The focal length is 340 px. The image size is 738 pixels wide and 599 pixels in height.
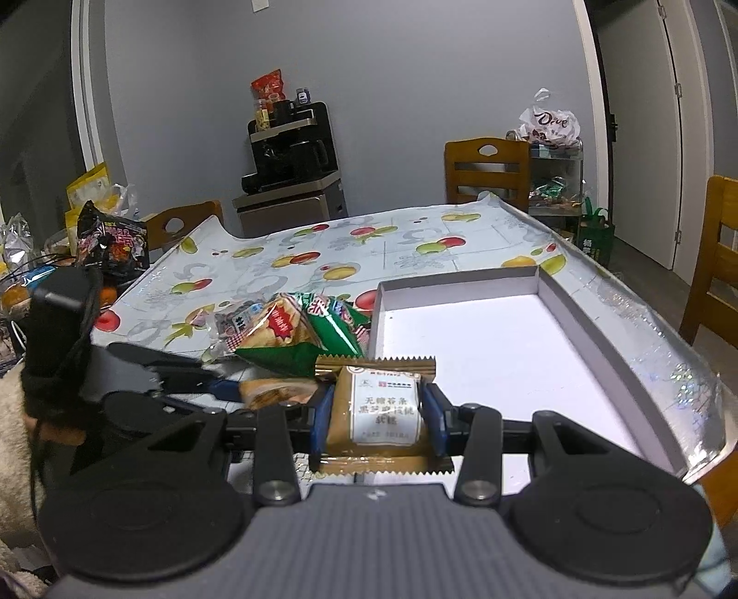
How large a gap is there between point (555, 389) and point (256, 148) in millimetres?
1694

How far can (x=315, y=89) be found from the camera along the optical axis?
4.631 feet

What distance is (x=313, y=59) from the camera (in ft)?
4.395

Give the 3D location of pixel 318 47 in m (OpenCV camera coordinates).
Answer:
(-0.272, -1.262, 1.307)

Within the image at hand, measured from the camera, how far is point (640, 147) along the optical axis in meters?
1.801

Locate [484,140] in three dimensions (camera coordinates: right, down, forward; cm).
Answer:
(48.5, -73.6, 133.8)

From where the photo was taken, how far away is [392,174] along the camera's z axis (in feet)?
5.185

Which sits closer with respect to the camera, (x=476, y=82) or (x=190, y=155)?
(x=476, y=82)

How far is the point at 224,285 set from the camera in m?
0.623

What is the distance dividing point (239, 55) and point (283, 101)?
18.80 inches

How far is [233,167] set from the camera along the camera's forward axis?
1638mm

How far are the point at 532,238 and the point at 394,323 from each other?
302 millimetres

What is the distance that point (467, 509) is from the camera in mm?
50

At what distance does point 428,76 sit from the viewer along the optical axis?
4.341ft

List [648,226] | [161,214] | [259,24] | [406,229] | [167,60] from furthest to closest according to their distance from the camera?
[648,226] → [259,24] → [167,60] → [161,214] → [406,229]

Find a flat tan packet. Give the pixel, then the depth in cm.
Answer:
(376, 406), 12.9 cm

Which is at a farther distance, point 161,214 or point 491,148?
point 491,148

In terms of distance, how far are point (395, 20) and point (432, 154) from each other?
2.373ft
